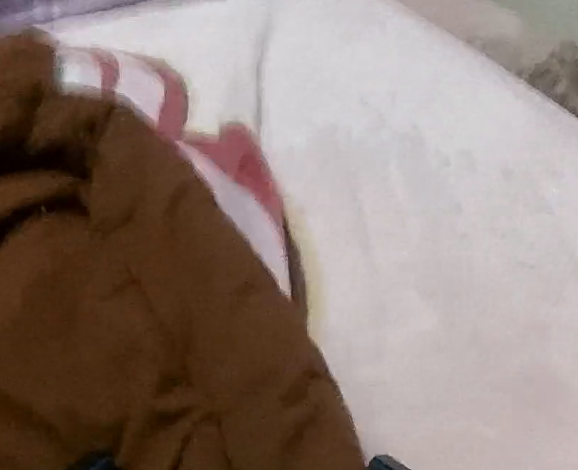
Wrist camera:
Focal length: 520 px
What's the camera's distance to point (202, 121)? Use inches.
It's about 12.3 inches away.

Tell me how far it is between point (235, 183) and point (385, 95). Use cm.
Estimated: 15.4 centimetres.

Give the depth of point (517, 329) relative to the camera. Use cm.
About 19.0 centimetres from the camera.

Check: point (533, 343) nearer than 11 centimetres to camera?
No.

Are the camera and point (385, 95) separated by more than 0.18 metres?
Yes.

